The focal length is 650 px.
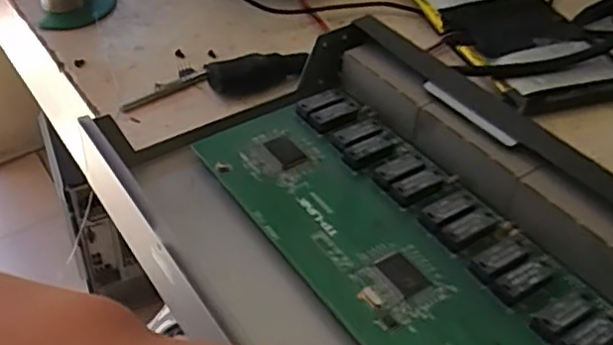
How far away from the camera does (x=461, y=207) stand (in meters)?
0.298

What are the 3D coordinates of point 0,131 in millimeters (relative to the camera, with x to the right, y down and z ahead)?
(-616, -81, 1235)

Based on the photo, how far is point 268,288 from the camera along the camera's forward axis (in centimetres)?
27.3

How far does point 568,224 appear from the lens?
278 millimetres

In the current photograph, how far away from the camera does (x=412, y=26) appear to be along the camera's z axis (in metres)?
0.434

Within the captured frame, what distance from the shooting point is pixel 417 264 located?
0.929 ft

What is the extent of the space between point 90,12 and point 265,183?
0.208m

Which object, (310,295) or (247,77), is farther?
(247,77)

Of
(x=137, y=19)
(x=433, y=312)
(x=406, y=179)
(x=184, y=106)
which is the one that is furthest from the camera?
(x=137, y=19)

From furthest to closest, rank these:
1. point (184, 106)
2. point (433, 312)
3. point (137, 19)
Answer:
1. point (137, 19)
2. point (184, 106)
3. point (433, 312)

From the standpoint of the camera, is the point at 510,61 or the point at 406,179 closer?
the point at 406,179

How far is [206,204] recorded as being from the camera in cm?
31.0

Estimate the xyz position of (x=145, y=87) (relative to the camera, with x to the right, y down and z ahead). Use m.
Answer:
(-0.094, -0.049, 0.367)

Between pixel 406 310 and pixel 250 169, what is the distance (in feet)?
0.328

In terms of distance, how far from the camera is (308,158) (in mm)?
325

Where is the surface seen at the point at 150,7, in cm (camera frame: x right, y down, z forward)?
(-11.0, -11.6, 43.9)

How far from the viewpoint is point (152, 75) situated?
0.375 m

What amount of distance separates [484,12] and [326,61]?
0.444 feet

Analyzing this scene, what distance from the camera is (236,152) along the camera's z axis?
0.325 metres

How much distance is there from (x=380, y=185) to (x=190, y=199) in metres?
0.090

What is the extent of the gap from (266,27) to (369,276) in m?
0.210

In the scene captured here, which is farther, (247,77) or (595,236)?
(247,77)

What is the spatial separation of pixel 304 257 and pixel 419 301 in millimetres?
50
